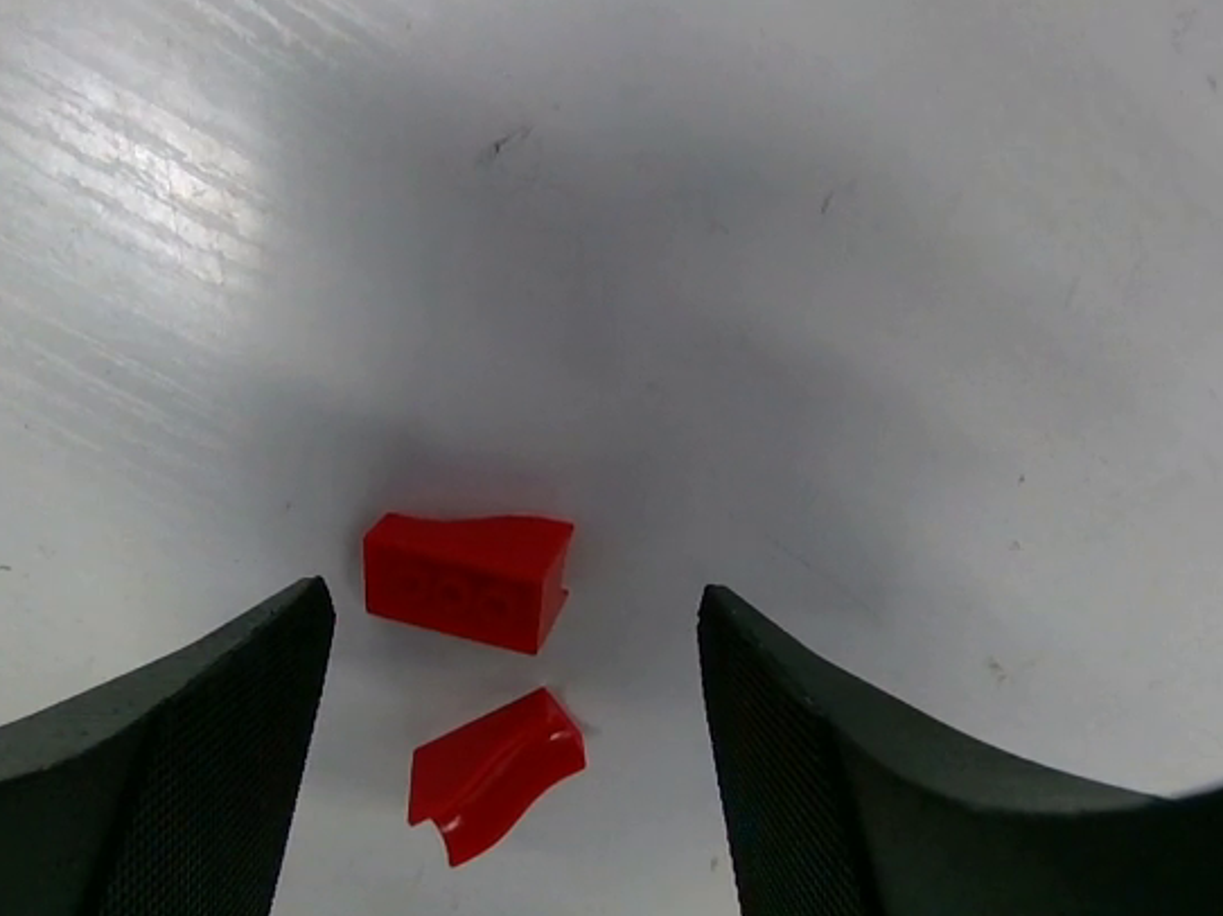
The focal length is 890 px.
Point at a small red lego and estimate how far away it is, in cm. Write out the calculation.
Position in the image: (481, 774)
Endpoints: (427, 819), (561, 708)
Span in the image = √((561 − 427)² + (819 − 708)²) = 174 px
True span ≈ 3.3 cm
Distance from the camera = focal length × true span / span in the image = 890 × 3.3 / 174 = 16.9 cm
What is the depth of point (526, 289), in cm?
13.4
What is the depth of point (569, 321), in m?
0.137
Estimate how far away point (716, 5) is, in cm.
11.7
